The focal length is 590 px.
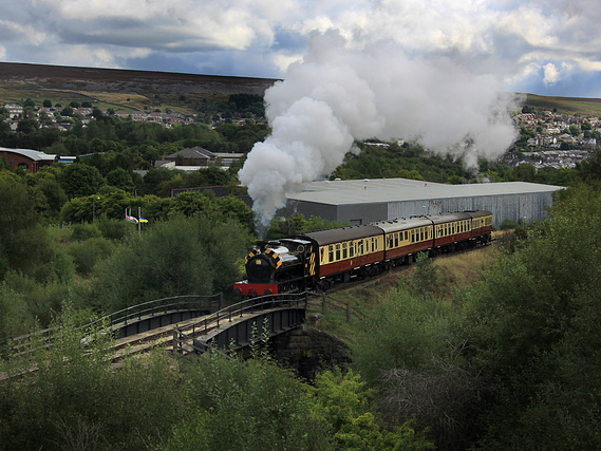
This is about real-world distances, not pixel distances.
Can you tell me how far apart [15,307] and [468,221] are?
118ft

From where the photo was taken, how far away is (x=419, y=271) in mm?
33546

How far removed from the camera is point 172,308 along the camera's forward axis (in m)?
31.5

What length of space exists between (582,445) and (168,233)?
24.4m

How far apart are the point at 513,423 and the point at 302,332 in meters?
11.7

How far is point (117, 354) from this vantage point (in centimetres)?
2063

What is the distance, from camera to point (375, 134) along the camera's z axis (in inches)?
1954

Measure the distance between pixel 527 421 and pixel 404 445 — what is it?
3.63 meters

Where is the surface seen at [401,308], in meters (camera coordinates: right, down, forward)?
(4.16, 3.42, 24.28)

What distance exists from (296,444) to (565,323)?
1063 cm

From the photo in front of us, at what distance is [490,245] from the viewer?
53.9 metres

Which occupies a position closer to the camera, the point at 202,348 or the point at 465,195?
the point at 202,348

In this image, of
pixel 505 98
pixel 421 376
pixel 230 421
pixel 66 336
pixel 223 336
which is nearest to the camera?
pixel 230 421

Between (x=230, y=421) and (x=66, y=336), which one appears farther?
(x=66, y=336)

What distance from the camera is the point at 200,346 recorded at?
20201 millimetres

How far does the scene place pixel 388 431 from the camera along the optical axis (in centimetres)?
1761

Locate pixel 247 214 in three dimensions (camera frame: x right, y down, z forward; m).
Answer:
(-5.34, -1.07, 60.16)

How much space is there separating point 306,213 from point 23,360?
39228 mm

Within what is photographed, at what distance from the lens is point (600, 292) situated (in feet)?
58.0

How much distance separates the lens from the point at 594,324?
17108mm

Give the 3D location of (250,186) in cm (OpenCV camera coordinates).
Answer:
(-352, -277, 4216)

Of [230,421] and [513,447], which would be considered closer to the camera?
[230,421]

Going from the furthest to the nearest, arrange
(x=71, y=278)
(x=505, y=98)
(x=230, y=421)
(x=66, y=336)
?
1. (x=505, y=98)
2. (x=71, y=278)
3. (x=66, y=336)
4. (x=230, y=421)
